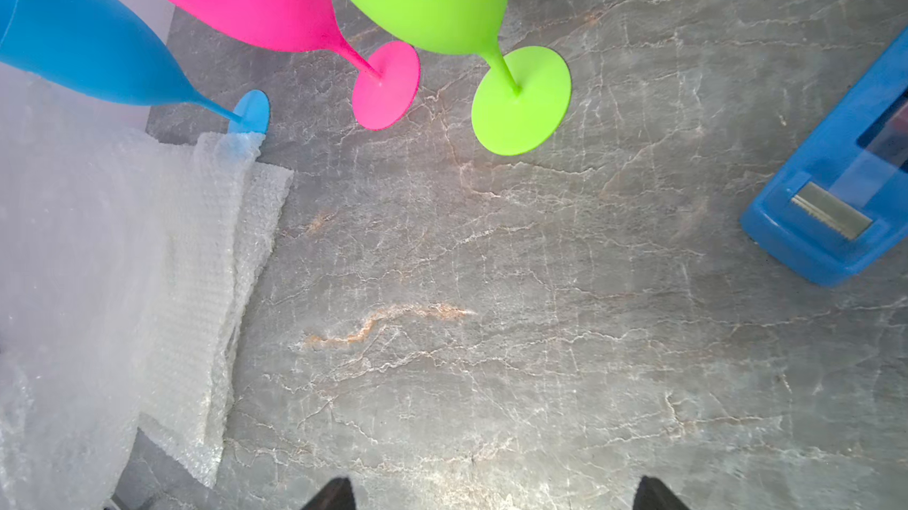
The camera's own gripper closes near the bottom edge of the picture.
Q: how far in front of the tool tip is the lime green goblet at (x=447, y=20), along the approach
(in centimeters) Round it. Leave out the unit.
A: 13
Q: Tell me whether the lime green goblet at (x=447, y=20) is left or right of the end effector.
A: left
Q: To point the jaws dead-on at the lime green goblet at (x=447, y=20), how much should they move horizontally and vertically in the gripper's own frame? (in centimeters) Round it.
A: left 2 and up 12
